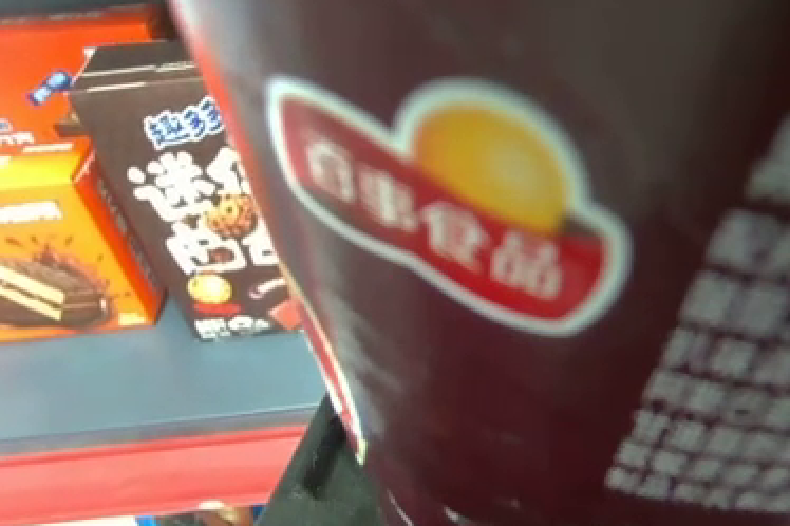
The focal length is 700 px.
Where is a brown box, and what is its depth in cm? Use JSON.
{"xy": [144, 106], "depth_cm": 28.3}
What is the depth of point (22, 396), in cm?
36.3
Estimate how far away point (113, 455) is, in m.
0.341
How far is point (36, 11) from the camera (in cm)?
45.9
